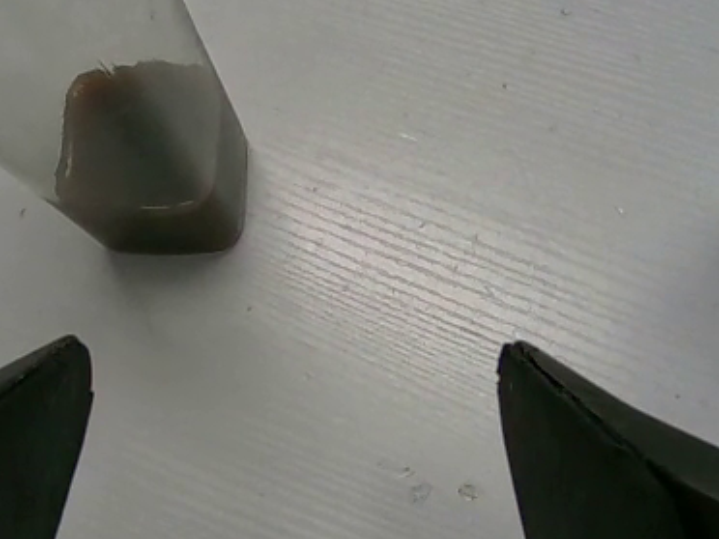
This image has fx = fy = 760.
What is the distance between the camera and the spot at (571, 126) (mm)? No need to be exact. 276 mm
In the actual world, the spot at (708, 275) is how far from the spot at (352, 337) (mm)? No need to be exact. 122 mm
Depth of the spot at (352, 337) from the viewer (mm)? No need to be exact. 260 mm
